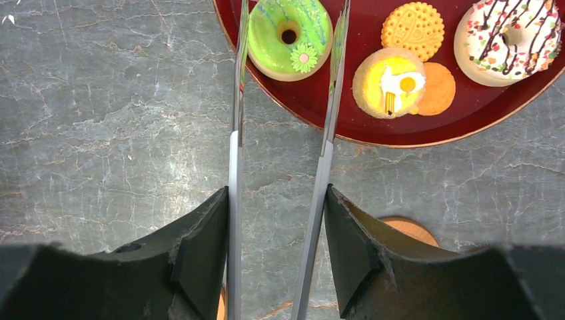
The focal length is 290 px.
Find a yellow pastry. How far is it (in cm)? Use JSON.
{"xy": [389, 78], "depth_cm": 20.6}
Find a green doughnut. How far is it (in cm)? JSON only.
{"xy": [285, 60], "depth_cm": 21.7}
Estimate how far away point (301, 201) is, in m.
0.262
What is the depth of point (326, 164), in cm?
14.3
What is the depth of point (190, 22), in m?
0.248
